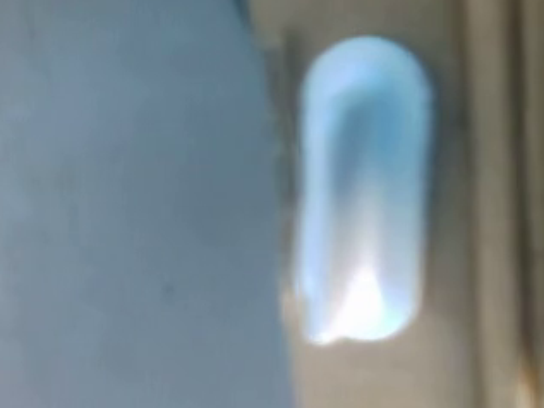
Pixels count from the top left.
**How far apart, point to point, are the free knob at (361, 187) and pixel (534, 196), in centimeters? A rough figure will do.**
2 cm

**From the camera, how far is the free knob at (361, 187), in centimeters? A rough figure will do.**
12 cm

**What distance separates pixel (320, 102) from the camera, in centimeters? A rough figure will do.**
12 cm

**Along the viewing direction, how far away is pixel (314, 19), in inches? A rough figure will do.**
5 in

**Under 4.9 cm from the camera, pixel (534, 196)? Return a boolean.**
false

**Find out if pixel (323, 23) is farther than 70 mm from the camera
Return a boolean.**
true

